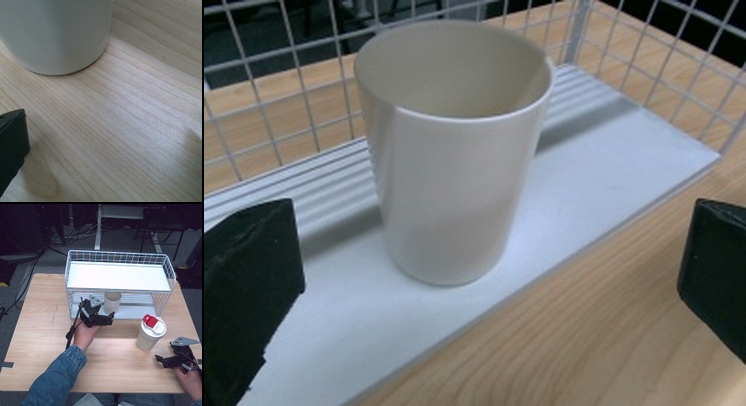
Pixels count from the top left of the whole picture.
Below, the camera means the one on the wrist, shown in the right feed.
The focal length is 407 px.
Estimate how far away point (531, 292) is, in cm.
22.4
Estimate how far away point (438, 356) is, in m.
0.197
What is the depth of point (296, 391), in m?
0.167
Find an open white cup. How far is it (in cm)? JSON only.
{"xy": [455, 149], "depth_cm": 13.1}
